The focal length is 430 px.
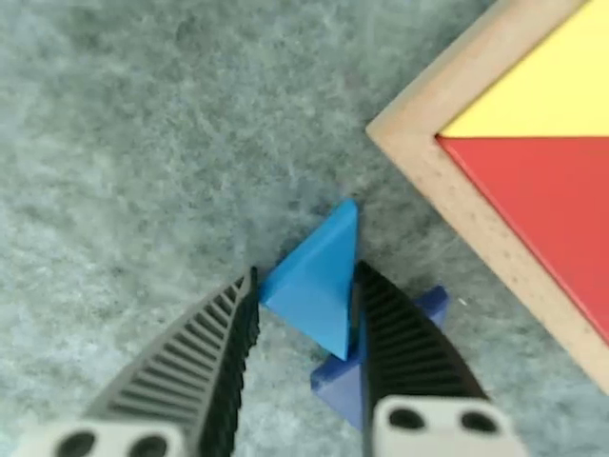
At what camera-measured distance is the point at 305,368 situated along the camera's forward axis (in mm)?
129

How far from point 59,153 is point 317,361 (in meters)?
0.087

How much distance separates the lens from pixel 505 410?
142 millimetres

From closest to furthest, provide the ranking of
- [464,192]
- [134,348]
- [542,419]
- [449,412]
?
1. [449,412]
2. [464,192]
3. [134,348]
4. [542,419]

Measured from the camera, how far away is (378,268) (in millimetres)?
114

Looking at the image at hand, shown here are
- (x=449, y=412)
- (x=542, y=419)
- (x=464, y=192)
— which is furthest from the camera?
(x=542, y=419)

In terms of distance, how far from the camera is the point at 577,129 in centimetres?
8.8

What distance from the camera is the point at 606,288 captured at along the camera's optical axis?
10.7cm

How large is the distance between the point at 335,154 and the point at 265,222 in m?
0.024

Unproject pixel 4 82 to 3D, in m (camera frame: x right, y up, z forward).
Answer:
(-0.062, 0.031, 0.089)

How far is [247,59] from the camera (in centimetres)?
8.8

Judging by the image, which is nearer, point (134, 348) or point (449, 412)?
point (449, 412)

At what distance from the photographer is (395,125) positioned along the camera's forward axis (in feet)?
0.285

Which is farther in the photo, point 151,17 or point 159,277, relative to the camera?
point 159,277

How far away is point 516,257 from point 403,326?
0.105 feet

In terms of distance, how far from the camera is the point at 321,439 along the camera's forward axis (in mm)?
143

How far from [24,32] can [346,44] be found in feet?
0.210

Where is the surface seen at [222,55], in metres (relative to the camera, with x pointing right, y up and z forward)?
(-0.017, 0.036, 0.088)

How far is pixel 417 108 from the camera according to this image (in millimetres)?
86

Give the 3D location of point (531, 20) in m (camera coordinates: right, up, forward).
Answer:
(0.042, 0.039, 0.079)

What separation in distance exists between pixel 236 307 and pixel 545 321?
7.9 cm

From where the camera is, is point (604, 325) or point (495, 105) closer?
point (495, 105)

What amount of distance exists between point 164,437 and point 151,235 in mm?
51
